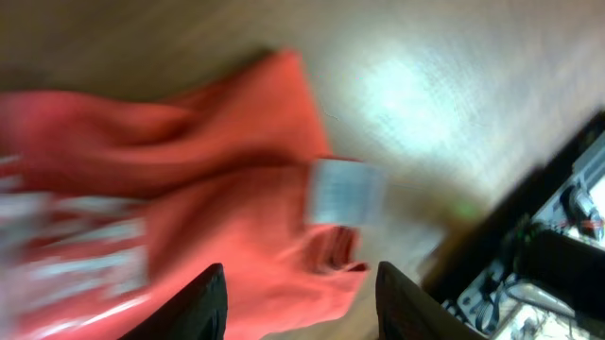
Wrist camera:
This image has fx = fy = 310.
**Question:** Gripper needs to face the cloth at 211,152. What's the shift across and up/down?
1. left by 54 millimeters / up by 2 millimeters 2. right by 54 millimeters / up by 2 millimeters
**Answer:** 1

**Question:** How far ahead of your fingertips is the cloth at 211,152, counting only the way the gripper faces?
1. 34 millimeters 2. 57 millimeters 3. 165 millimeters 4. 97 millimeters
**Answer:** 4

